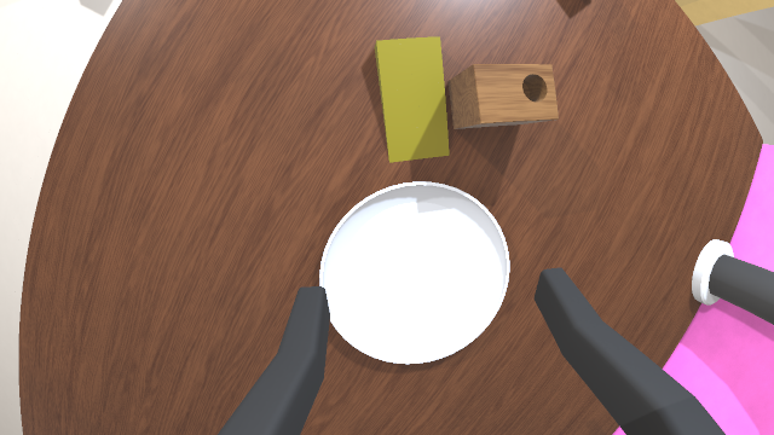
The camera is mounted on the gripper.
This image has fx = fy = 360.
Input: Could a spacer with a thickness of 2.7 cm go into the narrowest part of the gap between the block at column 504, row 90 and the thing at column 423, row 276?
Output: yes
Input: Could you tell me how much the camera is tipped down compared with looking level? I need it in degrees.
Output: approx. 78 deg
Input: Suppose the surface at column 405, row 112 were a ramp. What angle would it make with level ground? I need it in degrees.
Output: approx. 11 deg
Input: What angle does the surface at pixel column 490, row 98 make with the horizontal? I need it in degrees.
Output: approx. 0 deg
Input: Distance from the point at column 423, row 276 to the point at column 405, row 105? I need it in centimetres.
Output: approx. 14.1 cm
